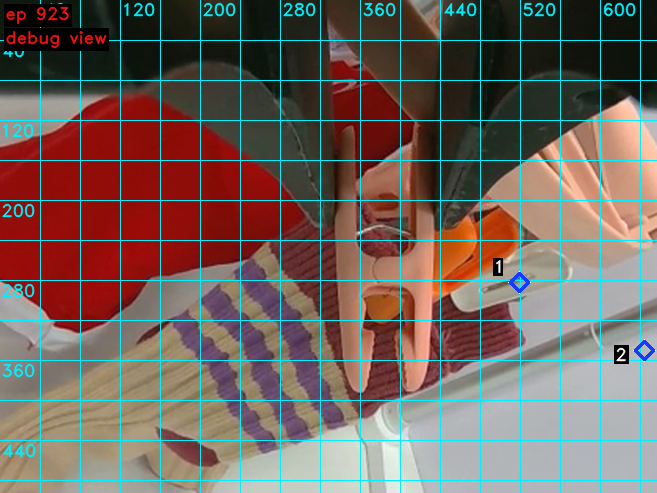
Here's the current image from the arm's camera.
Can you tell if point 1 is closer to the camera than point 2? Yes
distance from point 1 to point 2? 0.373 meters
